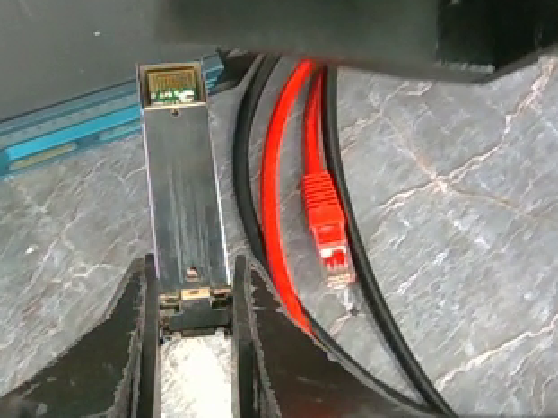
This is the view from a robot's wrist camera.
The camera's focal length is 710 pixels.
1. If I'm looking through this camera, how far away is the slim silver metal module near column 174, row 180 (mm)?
131 mm.
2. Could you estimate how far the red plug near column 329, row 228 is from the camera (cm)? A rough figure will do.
26 cm.
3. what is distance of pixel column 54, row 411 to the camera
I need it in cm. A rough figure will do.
7 cm.
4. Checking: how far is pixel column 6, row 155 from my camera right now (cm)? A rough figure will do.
23 cm.
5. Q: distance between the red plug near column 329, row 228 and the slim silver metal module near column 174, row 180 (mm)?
137 mm.
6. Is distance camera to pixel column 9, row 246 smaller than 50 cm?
Yes.
